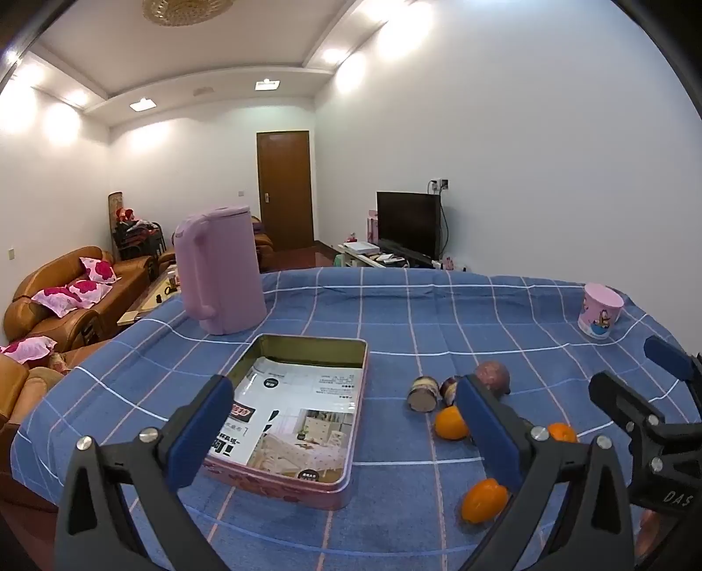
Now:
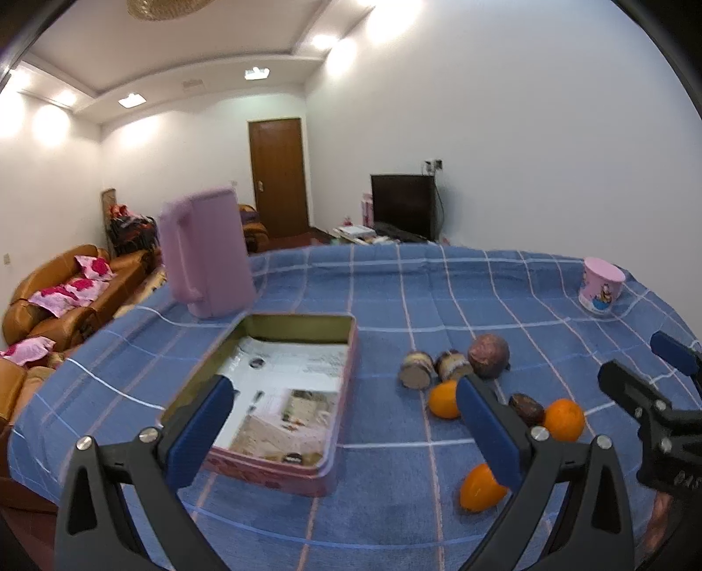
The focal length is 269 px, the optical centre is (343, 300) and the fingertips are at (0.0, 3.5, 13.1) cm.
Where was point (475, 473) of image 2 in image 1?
[476, 489]
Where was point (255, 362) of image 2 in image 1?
[269, 381]
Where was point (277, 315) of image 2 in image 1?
[290, 336]
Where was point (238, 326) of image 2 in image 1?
[252, 346]
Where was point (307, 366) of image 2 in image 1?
[320, 387]
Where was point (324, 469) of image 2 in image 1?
[340, 485]
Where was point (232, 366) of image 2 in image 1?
[247, 385]
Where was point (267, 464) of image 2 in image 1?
[285, 479]
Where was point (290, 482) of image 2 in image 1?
[308, 496]
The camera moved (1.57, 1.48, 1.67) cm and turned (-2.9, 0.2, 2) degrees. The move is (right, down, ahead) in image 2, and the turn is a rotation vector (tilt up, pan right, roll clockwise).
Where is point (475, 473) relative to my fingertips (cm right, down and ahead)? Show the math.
In image 1: (476, 489)
Lens distortion: too large to triangulate
Depth by eye ≈ 14.4 cm
Right of the camera ≈ 9.3 cm
Down from the camera ≈ 12.2 cm
Offset = (right, down, depth) - fingertips = (9.3, 12.2, 14.4) - (0.0, 3.5, 13.1) = (9.3, 8.7, 1.3) cm
If I closed now, would that point be between the fingertips? no
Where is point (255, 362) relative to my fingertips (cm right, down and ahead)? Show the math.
In image 1: (269, 381)
Lens distortion: small
Corrected for the turn = (269, 381) rotated by (2.9, -0.2, -2) degrees = (272, 369)
Parallax in x = 272 - 255 = 17 px
Pixels from centre = 272 - 343 = -71 px
Depth = (focal length * move right - pixels from centre * move ahead) / parallax = (269 * 1.57 - (-71) * 1.67) / 17 = (422.33 - (-118.57)) / 17 = 540.9 / 17 = 31.8 cm
Right of the camera ≈ -11.1 cm
Down from the camera ≈ 7.8 cm
Offset = (right, down, depth) - fingertips = (-11.1, 7.8, 31.8) - (0.0, 3.5, 13.1) = (-11.1, 4.3, 18.7) cm
If I closed now, would that point be between the fingertips? no
